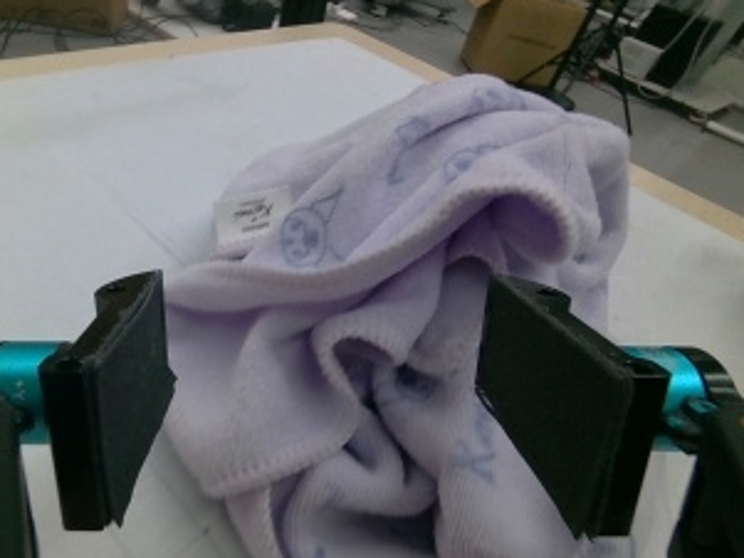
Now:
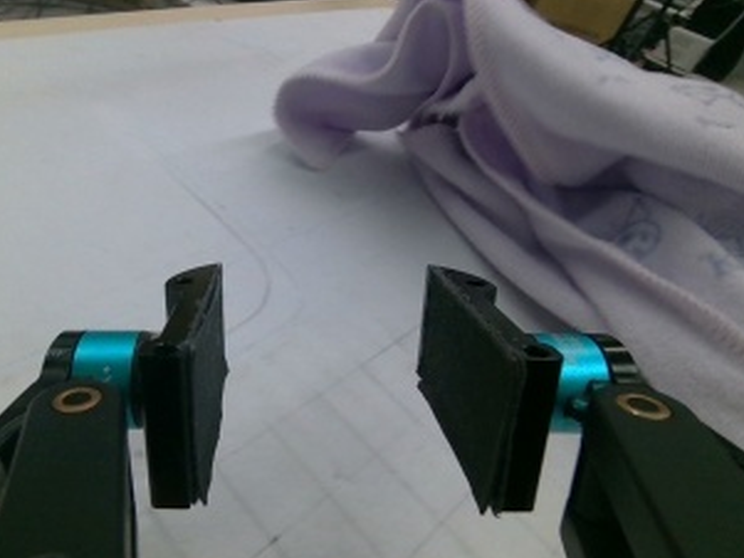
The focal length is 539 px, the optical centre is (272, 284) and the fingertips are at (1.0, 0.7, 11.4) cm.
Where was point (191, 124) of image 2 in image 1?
[144, 163]
